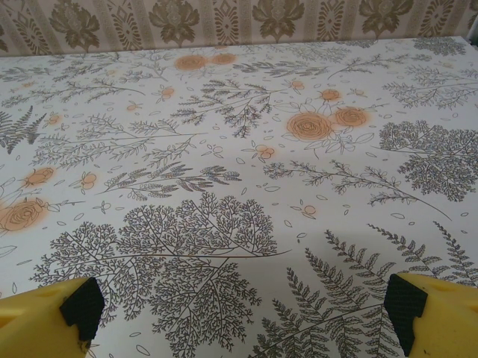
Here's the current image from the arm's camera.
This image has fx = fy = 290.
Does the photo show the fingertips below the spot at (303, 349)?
No.
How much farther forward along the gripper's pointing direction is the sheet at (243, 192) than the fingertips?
That'd be 124 millimeters.
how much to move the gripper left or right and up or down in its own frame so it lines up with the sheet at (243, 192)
The gripper should go 1 millimeter to the right and 30 millimeters down.
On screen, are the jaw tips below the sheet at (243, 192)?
Yes.
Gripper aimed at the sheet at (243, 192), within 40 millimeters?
Yes.
